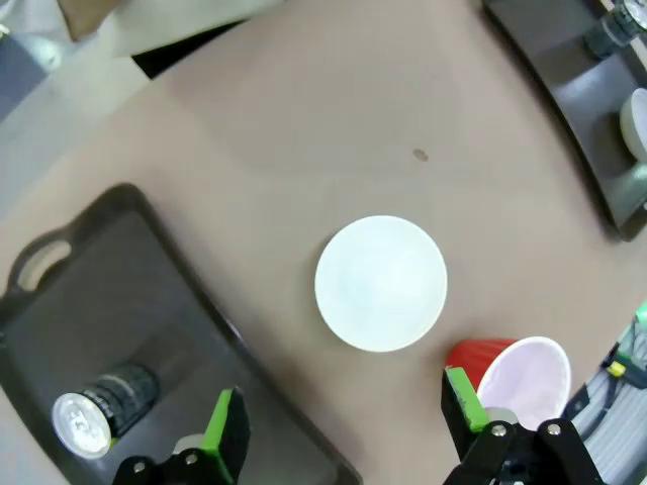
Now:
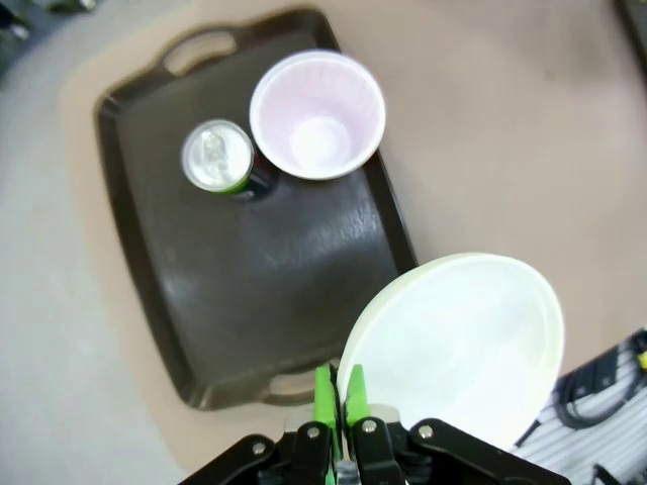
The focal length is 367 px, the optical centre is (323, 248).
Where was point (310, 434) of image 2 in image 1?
on the gripper
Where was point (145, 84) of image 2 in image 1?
[10, 307]
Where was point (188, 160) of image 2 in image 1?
[58, 431]
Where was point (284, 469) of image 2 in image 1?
on the gripper
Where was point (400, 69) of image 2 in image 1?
[241, 223]
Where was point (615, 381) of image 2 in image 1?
[588, 400]
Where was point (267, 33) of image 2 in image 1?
[95, 226]
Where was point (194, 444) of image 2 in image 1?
out of view
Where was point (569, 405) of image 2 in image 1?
hidden
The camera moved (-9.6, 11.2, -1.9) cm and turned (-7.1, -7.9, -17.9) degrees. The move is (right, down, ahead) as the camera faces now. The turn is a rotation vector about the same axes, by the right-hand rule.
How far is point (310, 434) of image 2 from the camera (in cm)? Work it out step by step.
Match in image 1: it moves with the camera, so can't triangulate
Estimated depth: about 9.7 cm
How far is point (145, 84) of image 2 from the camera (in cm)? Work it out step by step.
Match in image 1: (10, 307)
Lens distortion: too large to triangulate
Estimated depth: about 35.7 cm
